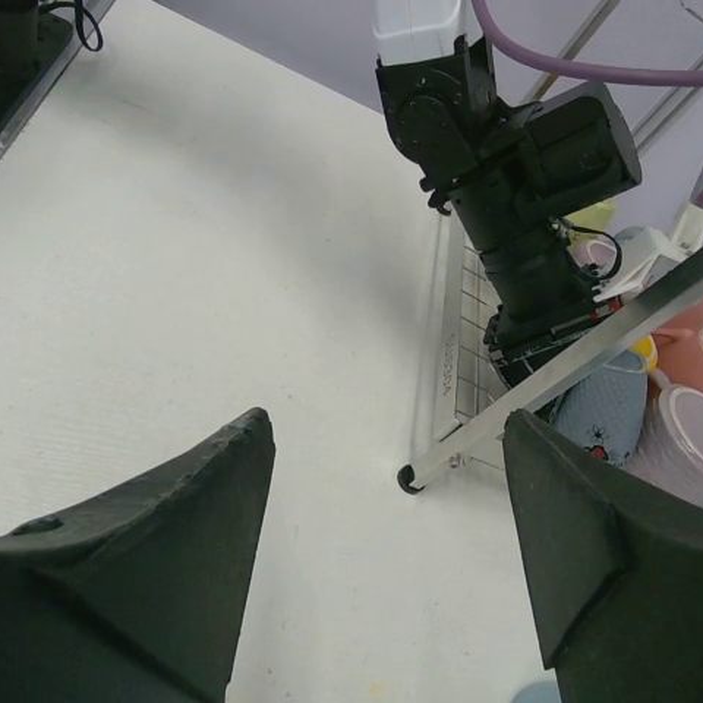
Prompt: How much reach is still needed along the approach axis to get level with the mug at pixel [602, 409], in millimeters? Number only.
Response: 165

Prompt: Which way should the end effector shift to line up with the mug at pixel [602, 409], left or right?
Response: right

